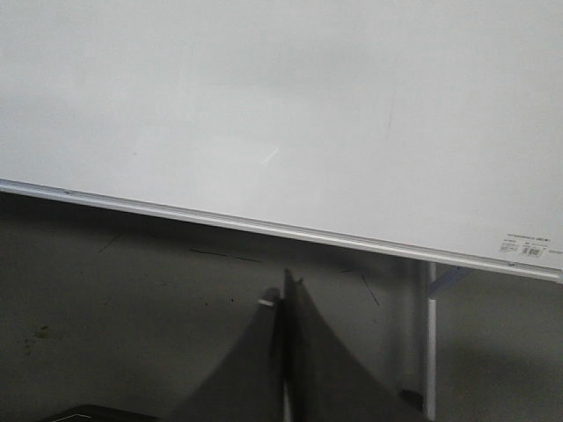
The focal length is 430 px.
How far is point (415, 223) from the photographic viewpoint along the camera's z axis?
1.567 feet

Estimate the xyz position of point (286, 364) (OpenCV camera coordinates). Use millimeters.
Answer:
(2, 34, 90)

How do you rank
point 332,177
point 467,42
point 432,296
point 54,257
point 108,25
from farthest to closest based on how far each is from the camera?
point 54,257
point 432,296
point 332,177
point 108,25
point 467,42

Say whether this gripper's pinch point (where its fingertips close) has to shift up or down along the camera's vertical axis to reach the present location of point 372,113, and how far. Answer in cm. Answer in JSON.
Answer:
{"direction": "up", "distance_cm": 11.6}

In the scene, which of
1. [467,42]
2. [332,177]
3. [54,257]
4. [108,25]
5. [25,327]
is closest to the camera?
[467,42]

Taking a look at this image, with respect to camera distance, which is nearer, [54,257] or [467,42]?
[467,42]

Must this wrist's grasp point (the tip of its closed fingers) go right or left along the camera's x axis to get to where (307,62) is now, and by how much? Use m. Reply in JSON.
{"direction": "right", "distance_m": 0.023}

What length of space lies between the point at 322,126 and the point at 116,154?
9.02 inches

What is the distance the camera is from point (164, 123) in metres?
0.453

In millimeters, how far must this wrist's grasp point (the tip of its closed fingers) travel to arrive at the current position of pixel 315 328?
29

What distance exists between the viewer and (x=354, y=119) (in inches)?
16.63

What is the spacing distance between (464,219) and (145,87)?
0.358 metres

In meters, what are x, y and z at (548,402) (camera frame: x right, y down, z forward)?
(0.645, 0.481, 1.041)

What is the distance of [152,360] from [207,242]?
0.331 m

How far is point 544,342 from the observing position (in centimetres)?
109.7

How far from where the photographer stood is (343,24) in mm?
378

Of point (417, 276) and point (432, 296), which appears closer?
point (432, 296)

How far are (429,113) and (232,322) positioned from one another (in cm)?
85.0

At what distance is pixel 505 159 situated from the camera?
425 millimetres

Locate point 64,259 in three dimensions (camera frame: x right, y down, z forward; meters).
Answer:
(-0.579, 0.159, 1.180)

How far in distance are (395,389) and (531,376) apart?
1.099ft

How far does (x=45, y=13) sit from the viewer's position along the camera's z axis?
16.01 inches

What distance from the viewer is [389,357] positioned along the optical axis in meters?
1.089

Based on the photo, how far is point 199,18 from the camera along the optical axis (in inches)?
15.42

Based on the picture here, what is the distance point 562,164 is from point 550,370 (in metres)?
0.882

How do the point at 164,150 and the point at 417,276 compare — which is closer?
the point at 164,150

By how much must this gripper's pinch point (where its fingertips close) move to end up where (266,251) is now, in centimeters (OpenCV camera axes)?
(-3.9, 10.8, 109.4)
